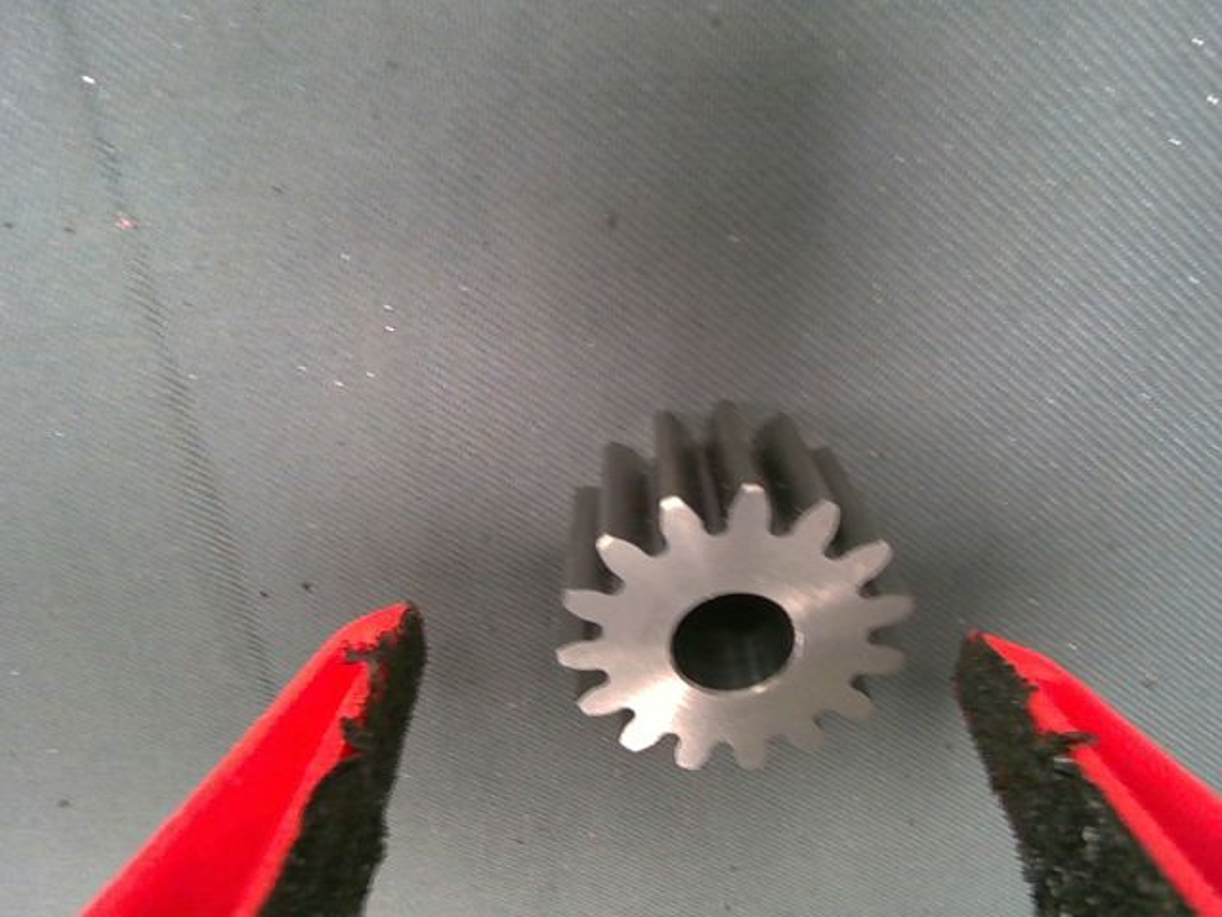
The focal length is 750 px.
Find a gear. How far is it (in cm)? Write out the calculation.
Position in the image: (745, 625)
Edge pixels: (625, 447), (807, 748)
Apparent size = sqrt((807 - 625)^2 + (748 - 447)^2) = 352 px
True size ≈ 4.5 cm
Distance from the camera = focal length * true size / apparent size = 750 * 4.5 / 352 = 9.6 cm
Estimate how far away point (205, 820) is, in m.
0.063
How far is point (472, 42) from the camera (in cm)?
8.1
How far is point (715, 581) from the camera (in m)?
0.082
